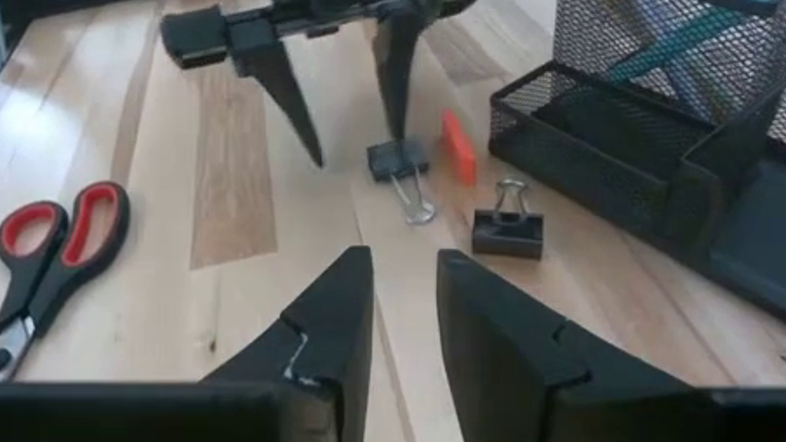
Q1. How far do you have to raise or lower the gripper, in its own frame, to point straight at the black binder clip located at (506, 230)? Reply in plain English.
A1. Move the gripper 0.064 m down.

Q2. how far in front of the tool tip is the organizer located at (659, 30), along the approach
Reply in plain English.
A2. Around 0.176 m forward.

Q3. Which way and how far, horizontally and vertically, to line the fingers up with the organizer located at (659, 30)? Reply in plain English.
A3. 0.135 m right and 0.025 m up.

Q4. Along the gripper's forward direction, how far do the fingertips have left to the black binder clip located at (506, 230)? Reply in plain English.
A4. 0.143 m or so.

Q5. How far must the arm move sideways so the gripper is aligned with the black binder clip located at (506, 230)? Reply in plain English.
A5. About 0.063 m right, I think.

